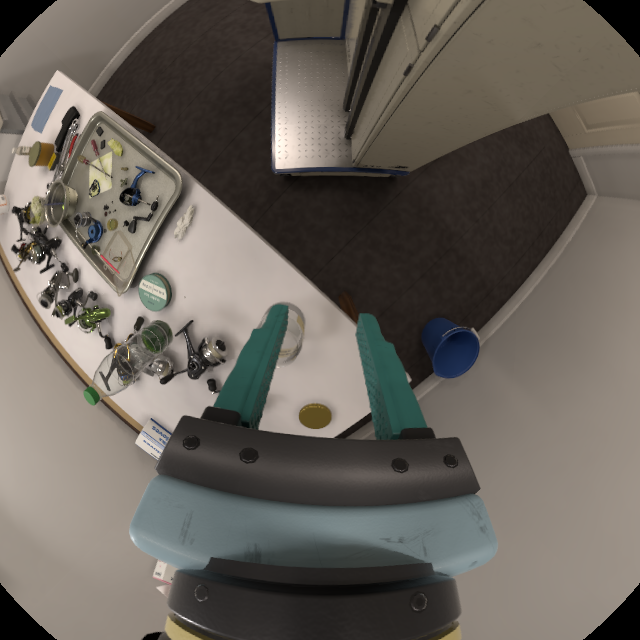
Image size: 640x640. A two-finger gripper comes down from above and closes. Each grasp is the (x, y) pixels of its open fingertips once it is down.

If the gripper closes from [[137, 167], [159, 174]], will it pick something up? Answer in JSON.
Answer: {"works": true}

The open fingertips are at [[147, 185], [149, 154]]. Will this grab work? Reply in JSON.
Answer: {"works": false, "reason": "blocked"}

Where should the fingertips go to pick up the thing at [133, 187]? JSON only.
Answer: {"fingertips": [[144, 205], [148, 165]]}

